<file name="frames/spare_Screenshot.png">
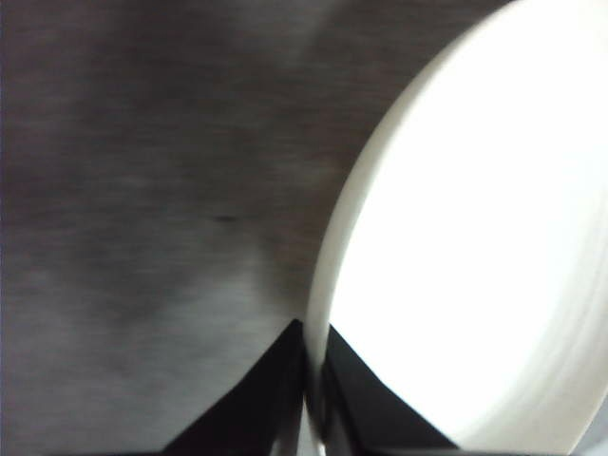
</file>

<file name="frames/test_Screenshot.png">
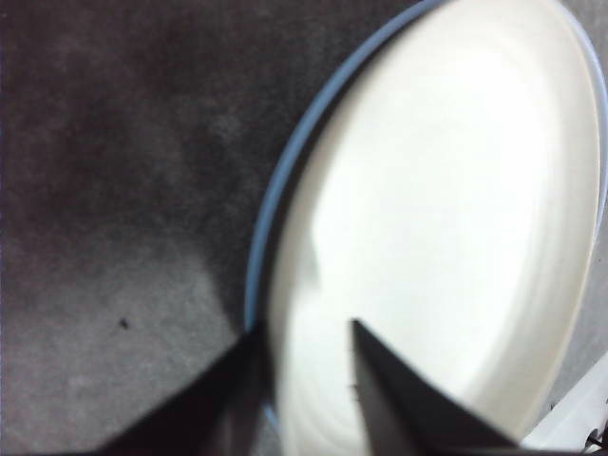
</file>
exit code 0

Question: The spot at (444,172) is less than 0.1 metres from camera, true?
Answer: No.

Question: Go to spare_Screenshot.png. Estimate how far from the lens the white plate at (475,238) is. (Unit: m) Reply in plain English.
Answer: The depth at the white plate at (475,238) is 0.179 metres.

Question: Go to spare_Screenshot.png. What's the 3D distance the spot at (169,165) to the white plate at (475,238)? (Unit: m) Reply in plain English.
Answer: Straight-line distance, the spot at (169,165) to the white plate at (475,238): 0.123 metres.

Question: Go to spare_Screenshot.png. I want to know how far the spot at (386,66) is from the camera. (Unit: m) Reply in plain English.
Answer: The depth at the spot at (386,66) is 0.151 metres.

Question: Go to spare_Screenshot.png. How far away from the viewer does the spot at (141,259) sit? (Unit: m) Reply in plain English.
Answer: Seen from the camera, the spot at (141,259) lies at a depth of 0.130 metres.

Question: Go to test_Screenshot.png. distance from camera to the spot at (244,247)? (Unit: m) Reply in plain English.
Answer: The camera is separated from the spot at (244,247) by 0.151 metres.

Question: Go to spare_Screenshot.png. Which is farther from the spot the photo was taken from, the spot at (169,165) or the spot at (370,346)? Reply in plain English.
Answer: Of the pair the spot at (169,165) and the spot at (370,346), the one farther out is the spot at (370,346).

